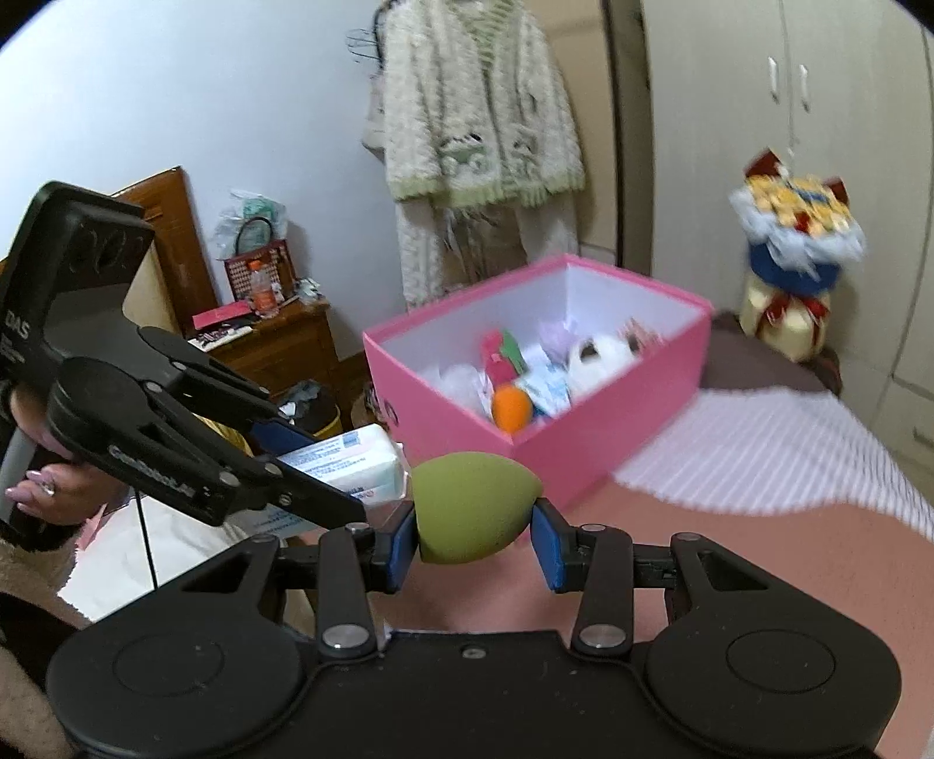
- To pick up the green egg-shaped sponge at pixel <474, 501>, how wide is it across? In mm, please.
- 41 mm
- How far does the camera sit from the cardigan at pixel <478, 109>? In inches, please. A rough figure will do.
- 35 in
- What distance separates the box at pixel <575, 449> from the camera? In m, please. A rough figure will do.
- 0.31 m
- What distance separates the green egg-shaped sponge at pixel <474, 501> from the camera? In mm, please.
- 132 mm
